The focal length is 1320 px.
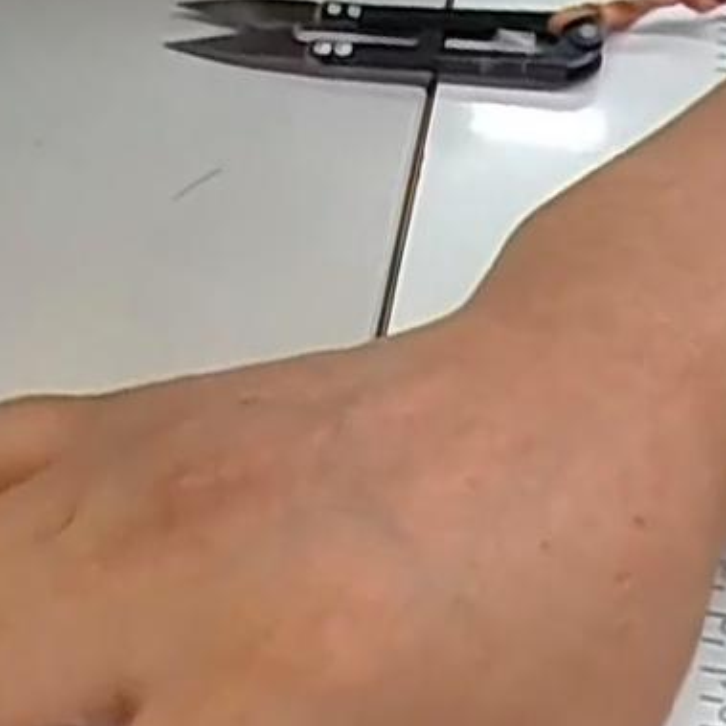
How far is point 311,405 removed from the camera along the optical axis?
0.199 m

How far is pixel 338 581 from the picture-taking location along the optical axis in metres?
0.169

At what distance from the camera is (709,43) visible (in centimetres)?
31.4

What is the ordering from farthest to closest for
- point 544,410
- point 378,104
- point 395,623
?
point 378,104 → point 544,410 → point 395,623

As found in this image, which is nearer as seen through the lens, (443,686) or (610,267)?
(443,686)

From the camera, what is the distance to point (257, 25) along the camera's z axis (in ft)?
1.047

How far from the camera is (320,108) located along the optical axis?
309mm

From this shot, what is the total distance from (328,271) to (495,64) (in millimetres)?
65

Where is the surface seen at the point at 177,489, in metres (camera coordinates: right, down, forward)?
(-0.025, 0.017, 0.180)

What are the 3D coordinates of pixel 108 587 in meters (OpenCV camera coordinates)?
(-0.033, 0.028, 0.174)

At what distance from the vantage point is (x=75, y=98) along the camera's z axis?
0.307 metres

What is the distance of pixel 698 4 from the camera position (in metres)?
0.311

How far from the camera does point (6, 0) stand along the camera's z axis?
1.089 ft

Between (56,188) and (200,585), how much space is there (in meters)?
0.148

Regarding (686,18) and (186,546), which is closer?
(186,546)

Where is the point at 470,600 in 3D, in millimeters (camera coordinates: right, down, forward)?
(14, 30, 172)

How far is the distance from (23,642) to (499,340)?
0.082m

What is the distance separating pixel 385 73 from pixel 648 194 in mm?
108

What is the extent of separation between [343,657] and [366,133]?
0.544 ft

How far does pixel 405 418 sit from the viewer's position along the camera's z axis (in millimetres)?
193

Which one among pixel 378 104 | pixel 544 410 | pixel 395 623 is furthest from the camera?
pixel 378 104

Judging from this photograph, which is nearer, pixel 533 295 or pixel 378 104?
pixel 533 295
